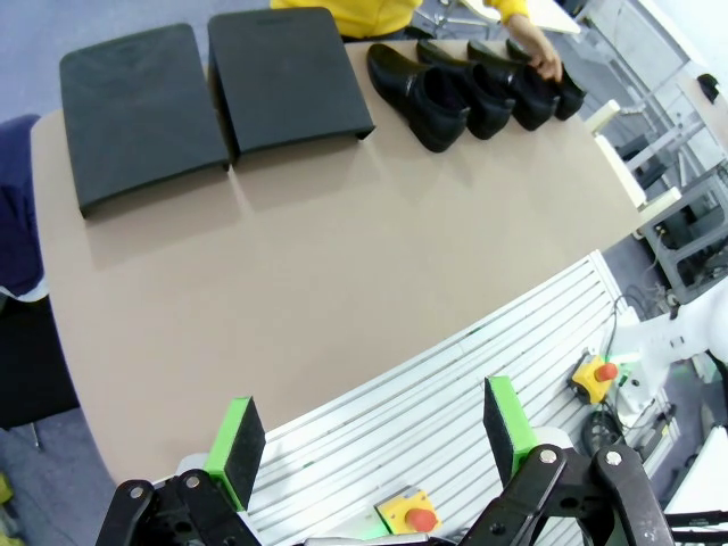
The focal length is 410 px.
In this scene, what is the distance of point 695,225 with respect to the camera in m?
2.046

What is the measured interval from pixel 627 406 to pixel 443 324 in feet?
1.943

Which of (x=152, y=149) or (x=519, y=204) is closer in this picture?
(x=152, y=149)

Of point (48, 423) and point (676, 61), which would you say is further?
point (676, 61)

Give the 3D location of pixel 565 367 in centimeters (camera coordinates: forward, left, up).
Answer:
(81.9, -42.9, -19.3)

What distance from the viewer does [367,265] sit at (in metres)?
0.595

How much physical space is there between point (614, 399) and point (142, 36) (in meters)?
1.154

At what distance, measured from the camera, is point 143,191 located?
52.2 cm

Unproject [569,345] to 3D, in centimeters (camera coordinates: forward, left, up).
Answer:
(84.1, -44.6, -14.7)

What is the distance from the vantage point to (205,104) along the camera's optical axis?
0.506 meters

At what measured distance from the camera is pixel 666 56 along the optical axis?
2521mm

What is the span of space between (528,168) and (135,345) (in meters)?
0.769

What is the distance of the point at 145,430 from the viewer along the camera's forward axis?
42.5cm

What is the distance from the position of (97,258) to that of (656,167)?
2.699 metres

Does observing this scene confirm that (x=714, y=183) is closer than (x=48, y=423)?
No

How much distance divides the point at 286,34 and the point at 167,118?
237 mm

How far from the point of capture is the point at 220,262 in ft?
1.730

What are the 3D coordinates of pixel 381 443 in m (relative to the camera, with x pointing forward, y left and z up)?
(0.648, -0.021, -0.271)

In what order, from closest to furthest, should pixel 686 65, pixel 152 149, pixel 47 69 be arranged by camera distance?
pixel 152 149 → pixel 47 69 → pixel 686 65

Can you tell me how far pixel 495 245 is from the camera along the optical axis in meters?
0.687

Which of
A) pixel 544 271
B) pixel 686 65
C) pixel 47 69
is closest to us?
pixel 544 271

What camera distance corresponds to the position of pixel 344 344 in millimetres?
543

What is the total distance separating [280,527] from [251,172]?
0.545 metres
